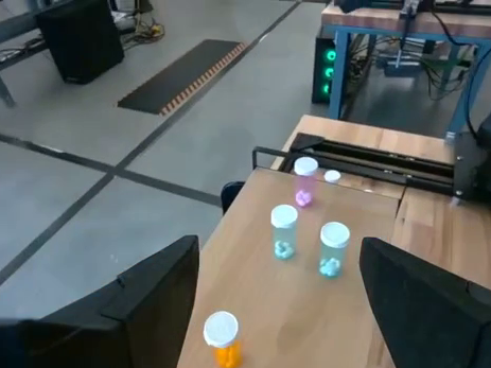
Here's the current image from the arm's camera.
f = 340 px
**Question:** width of the white cap @ 222,325, in millimeters? Tell me briefly.
**Answer:** The span of the white cap @ 222,325 from edge to edge is 26 millimetres.

